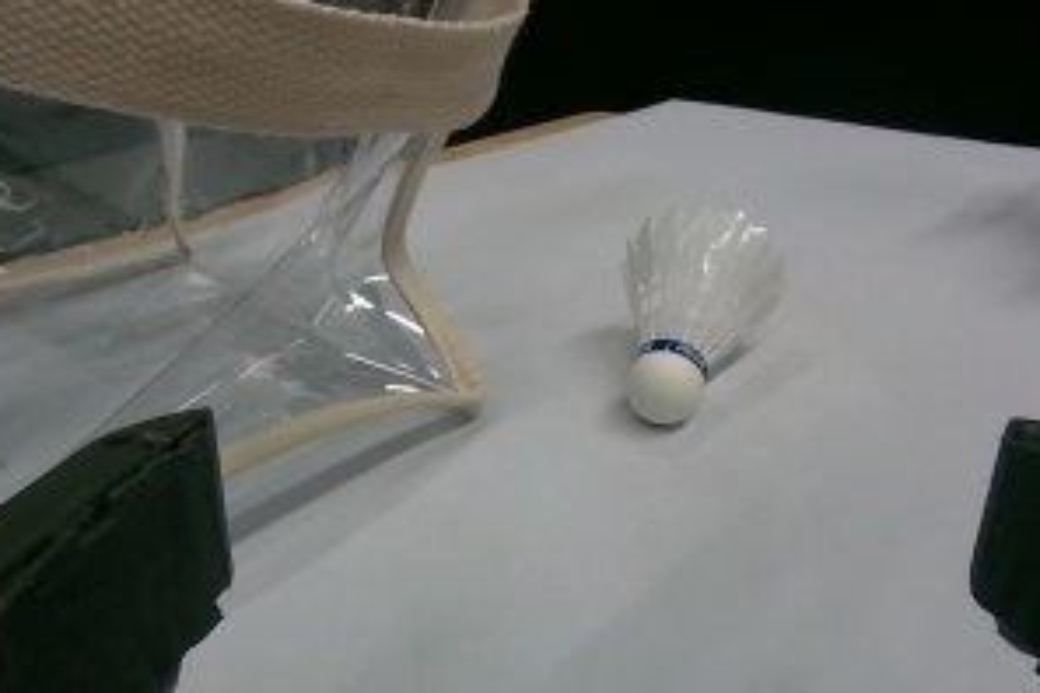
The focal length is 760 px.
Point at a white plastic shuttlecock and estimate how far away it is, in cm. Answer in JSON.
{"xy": [705, 267], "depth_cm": 27.1}
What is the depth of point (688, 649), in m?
0.181
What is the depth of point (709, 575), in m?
0.202
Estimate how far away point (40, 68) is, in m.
0.118
